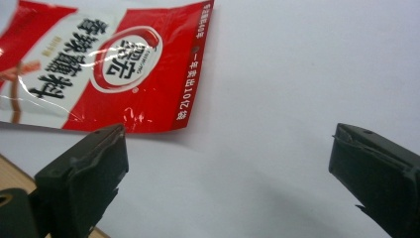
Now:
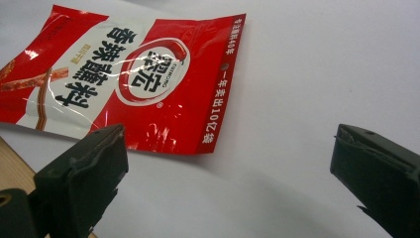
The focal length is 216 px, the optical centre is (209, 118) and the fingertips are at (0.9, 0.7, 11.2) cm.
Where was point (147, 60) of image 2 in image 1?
[120, 49]
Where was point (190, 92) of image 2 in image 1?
[164, 76]
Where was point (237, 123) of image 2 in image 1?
[209, 100]
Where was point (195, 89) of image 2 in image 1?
[168, 73]
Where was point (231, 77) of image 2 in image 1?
[201, 59]
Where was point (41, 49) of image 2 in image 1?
[9, 43]
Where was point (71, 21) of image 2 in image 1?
[39, 15]
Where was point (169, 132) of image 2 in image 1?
[145, 114]
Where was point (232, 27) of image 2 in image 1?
[201, 12]
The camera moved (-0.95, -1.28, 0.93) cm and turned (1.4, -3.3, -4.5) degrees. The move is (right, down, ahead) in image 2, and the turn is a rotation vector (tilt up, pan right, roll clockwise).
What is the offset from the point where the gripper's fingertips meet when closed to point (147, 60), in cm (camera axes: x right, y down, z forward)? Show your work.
In image 1: (120, 49)
Lens distortion: small
Without the rotation = (120, 49) rotated by (-1.4, 3.3, 4.5) degrees = (140, 50)
Parallax in y = 50 - 60 = -10 px
Pixels from centre = 50 - 118 = -68 px
Depth = (focal length * move down - pixels from centre * move ahead) / parallax = (216 * (-1.28) - (-68) * 0.93) / (-10) = (-276.48 - (-63.24)) / (-10) = -213.24 / (-10) = 21.3 cm
Right of the camera = (x - centre x) * depth / focal length = (147 - 209) * 21.3 / 216 = -6.1 cm
Down from the camera = (y - centre y) * depth / focal length = (60 - 118) * 21.3 / 216 = -5.7 cm
From the fingertips = (right, down, depth) - fingertips = (-6.1, -5.7, 21.3) - (0.9, 0.7, 11.2) = (-7.0, -6.4, 10.1) cm
Between the fingers? no
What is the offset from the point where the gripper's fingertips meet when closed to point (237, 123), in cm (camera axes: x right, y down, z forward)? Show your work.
In image 1: (209, 100)
Lens distortion: small
Without the rotation = (209, 100) rotated by (-1.4, 3.3, 4.5) degrees = (223, 106)
Parallax in y = 106 - 123 = -17 px
Pixels from centre = 106 - 118 = -12 px
Depth = (focal length * move down - pixels from centre * move ahead) / parallax = (216 * (-1.28) - (-12) * 0.93) / (-17) = (-276.48 - (-11.16)) / (-17) = -265.32 / (-17) = 15.6 cm
Right of the camera = (x - centre x) * depth / focal length = (237 - 209) * 15.6 / 216 = 2.0 cm
Down from the camera = (y - centre y) * depth / focal length = (123 - 118) * 15.6 / 216 = 0.4 cm
From the fingertips = (right, down, depth) - fingertips = (2.0, 0.4, 15.6) - (0.9, 0.7, 11.2) = (1.1, -0.3, 4.4) cm
Between the fingers? no
